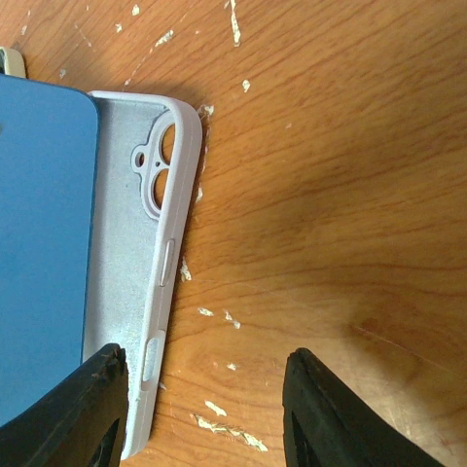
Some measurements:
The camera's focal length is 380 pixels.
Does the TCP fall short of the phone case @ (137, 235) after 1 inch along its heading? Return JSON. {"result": true}
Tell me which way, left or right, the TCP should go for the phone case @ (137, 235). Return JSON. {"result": "left"}
